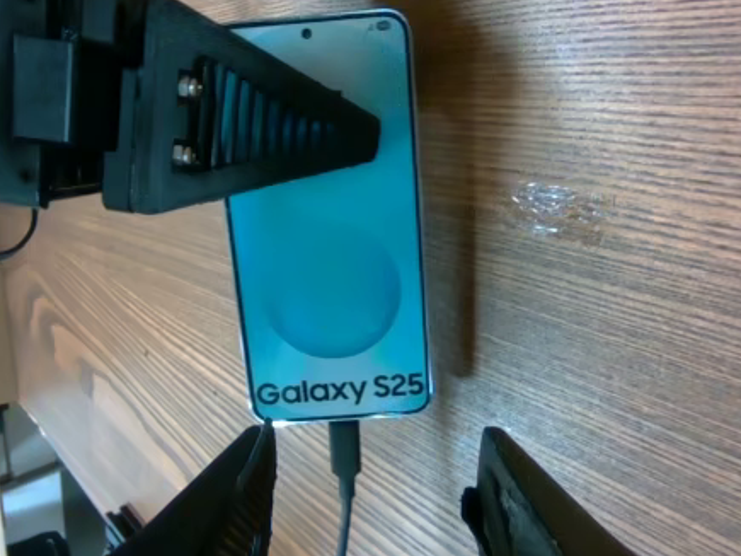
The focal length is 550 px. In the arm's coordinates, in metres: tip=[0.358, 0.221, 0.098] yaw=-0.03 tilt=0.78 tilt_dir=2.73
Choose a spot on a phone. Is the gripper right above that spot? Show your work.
Phone: at (326, 231)
Where the gripper would land: (614, 319)
Error right in the image ≈ -0.083 m
Error up in the image ≈ 0.024 m
Image right, in the arm's axes = (cos(yaw), sin(yaw)) = (cos(-0.03), sin(-0.03)) = (1.000, -0.030)
Image up, in the arm's axes = (-sin(yaw), cos(yaw)) = (0.030, 1.000)
Move = error right × image right + error up × image up = -0.083 × (1.000, -0.030) + 0.024 × (0.030, 1.000) = (-0.082, 0.026) m
New position = tip + move = (0.358, 0.221) + (-0.082, 0.026) = (0.276, 0.247) m
Length of the move = √((-0.082)² + 0.026²) = 0.086 m
Lined up (within 0.02 m)? 0.086 ≥ 0.02, so no
